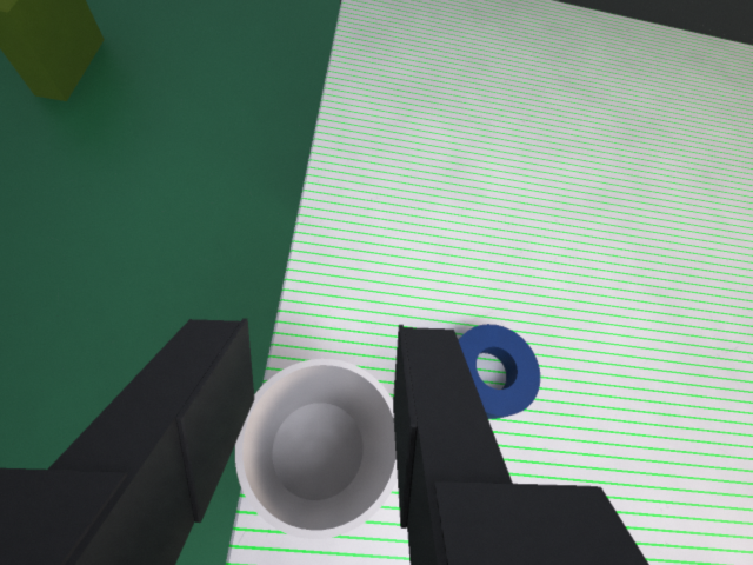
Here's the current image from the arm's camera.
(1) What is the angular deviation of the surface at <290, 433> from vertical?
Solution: Approximately 90 degrees.
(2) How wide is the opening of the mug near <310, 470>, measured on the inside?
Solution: Approximately 2.9 inches.
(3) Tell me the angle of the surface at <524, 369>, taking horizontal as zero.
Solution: Approximately 0 degrees.
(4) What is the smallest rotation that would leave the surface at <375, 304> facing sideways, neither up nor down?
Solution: Approximately 90 degrees.
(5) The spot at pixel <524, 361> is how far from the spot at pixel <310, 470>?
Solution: Approximately 6.8 inches.
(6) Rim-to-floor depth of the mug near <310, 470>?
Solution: Approximately 3.5 inches.
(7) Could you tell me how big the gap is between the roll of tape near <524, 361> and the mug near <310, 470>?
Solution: Approximately 1.3 inches.
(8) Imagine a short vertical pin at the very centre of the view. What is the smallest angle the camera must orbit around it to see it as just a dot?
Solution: Approximately 27 degrees.
